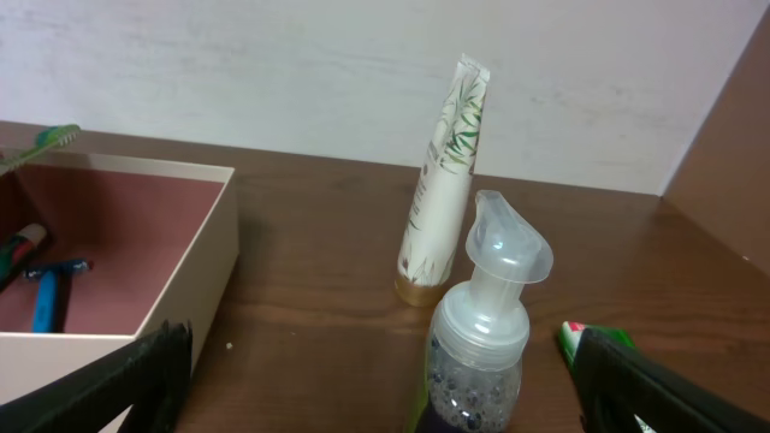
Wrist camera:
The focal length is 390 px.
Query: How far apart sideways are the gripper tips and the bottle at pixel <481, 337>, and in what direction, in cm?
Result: 4.2 cm to the right
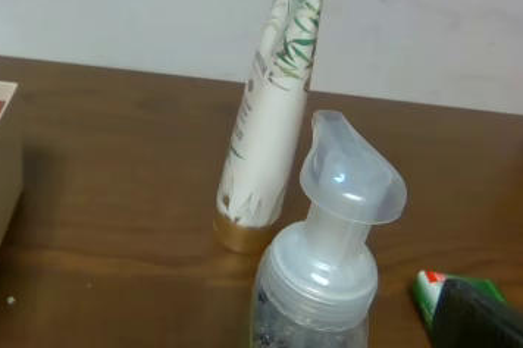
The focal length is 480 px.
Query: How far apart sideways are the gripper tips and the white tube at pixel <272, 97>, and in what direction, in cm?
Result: 4.4 cm to the right
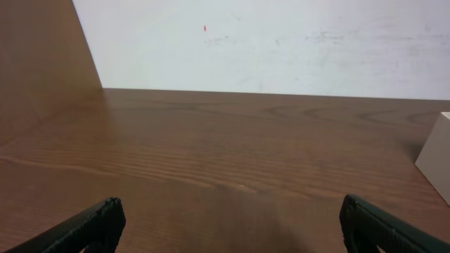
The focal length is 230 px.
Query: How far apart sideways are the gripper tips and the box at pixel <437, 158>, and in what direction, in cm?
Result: 28.7 cm to the right
